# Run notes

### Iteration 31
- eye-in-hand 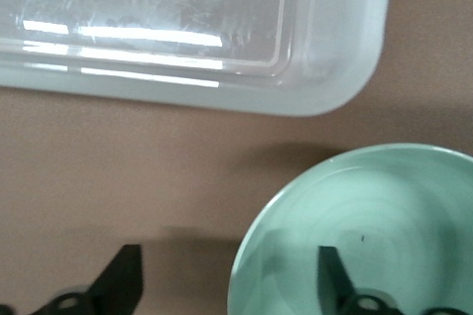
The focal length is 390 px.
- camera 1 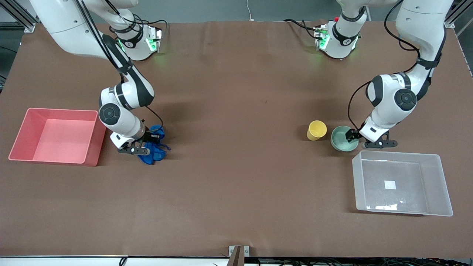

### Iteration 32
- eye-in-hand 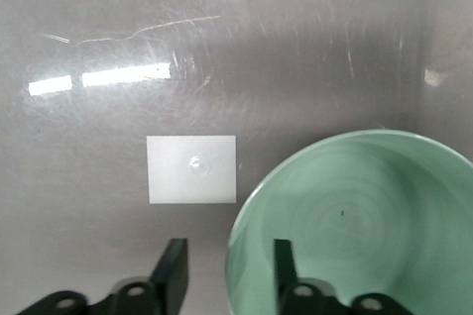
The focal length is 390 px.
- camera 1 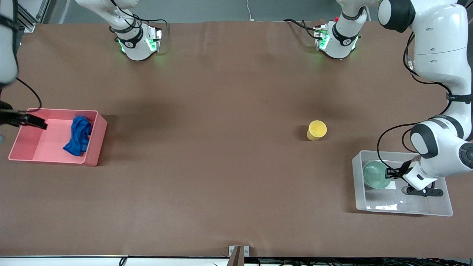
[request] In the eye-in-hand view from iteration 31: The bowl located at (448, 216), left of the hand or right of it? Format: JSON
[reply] {"result": "right"}
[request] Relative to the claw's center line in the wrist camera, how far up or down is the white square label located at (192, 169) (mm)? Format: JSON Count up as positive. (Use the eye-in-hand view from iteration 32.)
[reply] {"up_mm": 39}
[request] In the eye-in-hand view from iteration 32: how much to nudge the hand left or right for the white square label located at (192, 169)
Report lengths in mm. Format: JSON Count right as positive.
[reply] {"right_mm": -21}
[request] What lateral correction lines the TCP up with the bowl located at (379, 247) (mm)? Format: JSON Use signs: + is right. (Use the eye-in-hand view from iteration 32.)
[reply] {"right_mm": 79}
